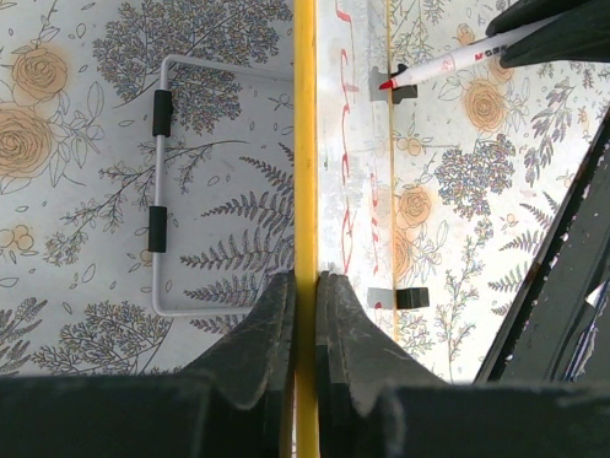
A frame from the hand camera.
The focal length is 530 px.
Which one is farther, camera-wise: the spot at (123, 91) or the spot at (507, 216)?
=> The spot at (507, 216)
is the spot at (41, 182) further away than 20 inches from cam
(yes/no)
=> No
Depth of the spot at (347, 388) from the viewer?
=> 2.8 inches
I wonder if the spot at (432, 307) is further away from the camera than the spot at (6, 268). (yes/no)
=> Yes
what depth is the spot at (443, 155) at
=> 15.3 inches
